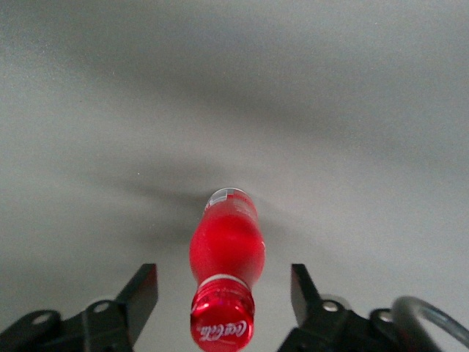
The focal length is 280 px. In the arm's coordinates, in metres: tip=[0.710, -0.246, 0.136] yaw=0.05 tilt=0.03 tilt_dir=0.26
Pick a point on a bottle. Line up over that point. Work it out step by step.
Bottle: pixel (227, 251)
Spot straight below the gripper: (220, 273)
Offset right in the picture ≈ 0.005 m
Offset up in the picture ≈ 0.013 m
Picture right, in the arm's axes = (cos(yaw), sin(yaw)) = (cos(0.05), sin(0.05)) = (0.999, 0.050)
Picture up, in the arm's axes = (-sin(yaw), cos(yaw)) = (-0.050, 0.999)
Move = offset right × picture right + offset up × picture up = 0.005 × (0.999, 0.050) + 0.013 × (-0.050, 0.999) = (0.004, 0.013) m
Goal = tip + move = (0.710, -0.246) + (0.004, 0.013) = (0.714, -0.233) m
Length of the move = √(0.004² + 0.013²) = 0.014 m
Lined up before moving (within 0.02 m)? 0.014 < 0.02, so yes
